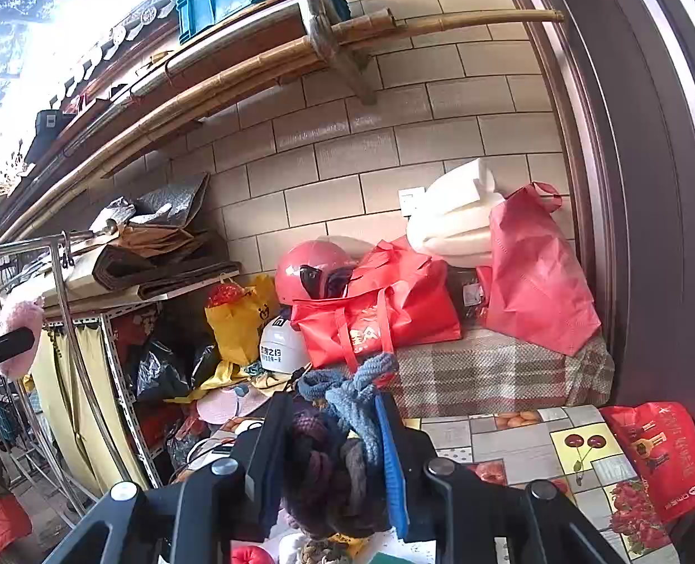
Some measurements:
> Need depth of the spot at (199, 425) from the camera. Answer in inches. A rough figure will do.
40 inches
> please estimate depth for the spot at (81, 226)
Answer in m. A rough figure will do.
1.55 metres
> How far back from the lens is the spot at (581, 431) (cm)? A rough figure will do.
50 centimetres
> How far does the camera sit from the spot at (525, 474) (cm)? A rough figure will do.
45 centimetres
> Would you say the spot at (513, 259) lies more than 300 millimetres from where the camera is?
yep
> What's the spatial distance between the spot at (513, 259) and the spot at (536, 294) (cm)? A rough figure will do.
9 centimetres
